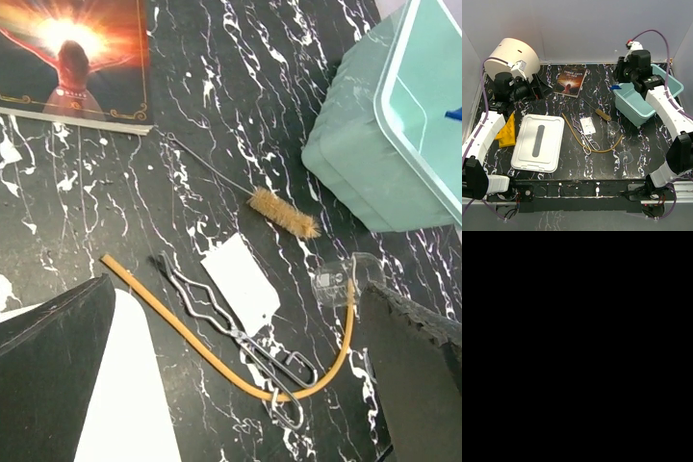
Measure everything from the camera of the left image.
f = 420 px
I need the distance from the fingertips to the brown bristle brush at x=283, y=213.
Looks like 0.330 meters.
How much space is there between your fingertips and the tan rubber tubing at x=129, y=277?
0.233 meters, roughly.
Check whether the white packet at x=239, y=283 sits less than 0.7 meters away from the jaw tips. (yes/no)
Yes
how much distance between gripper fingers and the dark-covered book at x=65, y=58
The gap is 0.312 meters.
